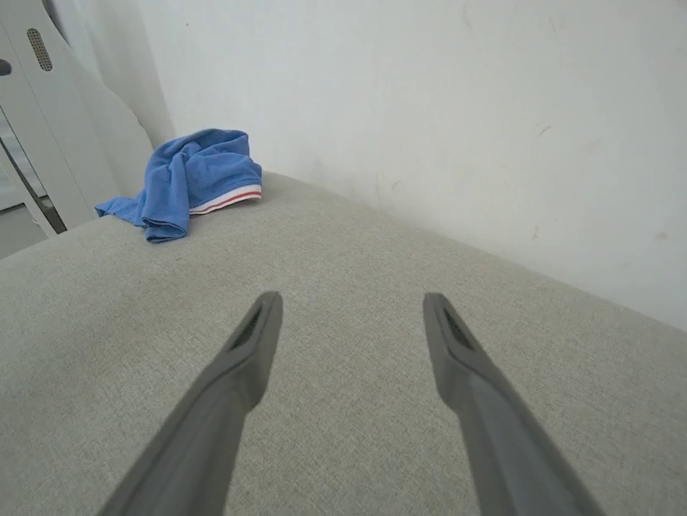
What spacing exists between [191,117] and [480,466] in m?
1.089

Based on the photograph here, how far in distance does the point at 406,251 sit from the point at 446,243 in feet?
0.219

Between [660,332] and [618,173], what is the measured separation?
0.176 meters

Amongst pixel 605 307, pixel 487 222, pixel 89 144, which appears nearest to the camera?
pixel 605 307

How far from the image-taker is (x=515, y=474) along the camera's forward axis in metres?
0.056

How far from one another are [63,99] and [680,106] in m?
1.156

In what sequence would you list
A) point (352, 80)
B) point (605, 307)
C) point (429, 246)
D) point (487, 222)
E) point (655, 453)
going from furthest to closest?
point (352, 80), point (487, 222), point (429, 246), point (605, 307), point (655, 453)

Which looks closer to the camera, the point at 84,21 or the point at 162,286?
the point at 162,286

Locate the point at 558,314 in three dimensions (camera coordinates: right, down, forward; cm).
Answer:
(19.6, 5.1, 30.6)

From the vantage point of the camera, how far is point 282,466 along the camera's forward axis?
20.1cm

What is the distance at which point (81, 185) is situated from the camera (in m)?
0.967

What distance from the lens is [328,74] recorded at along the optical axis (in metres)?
0.590

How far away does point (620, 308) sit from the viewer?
1.061 ft

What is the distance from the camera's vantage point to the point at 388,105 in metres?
0.537

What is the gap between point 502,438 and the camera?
2.46 inches

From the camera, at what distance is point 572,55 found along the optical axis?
0.358 m

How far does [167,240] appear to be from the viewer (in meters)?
0.422

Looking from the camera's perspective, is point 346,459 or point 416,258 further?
point 416,258

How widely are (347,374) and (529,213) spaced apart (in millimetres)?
346

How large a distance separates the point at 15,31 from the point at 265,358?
1086 millimetres

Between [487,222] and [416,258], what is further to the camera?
[487,222]

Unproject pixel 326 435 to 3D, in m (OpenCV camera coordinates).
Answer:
(-0.010, 0.112, 0.213)

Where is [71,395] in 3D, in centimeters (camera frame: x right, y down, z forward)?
(-20.4, 10.4, 25.9)
